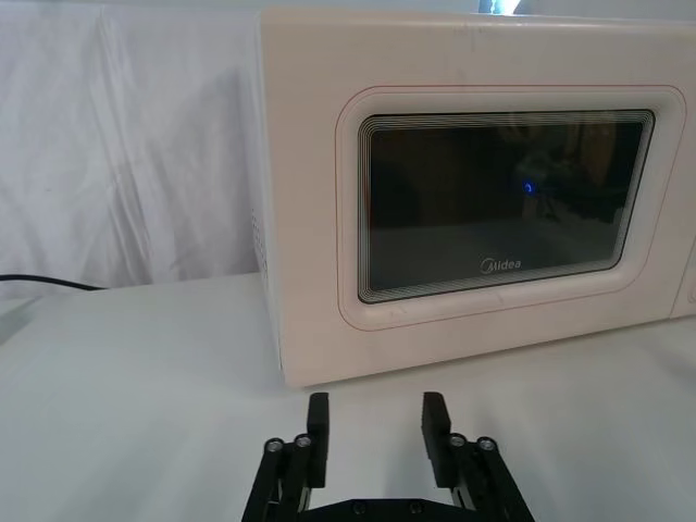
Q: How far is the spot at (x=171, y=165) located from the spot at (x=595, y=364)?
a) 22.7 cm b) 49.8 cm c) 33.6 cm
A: b)
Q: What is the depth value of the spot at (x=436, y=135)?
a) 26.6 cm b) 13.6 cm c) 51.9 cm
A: a)
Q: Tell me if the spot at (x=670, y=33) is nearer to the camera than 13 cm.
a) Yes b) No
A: b)
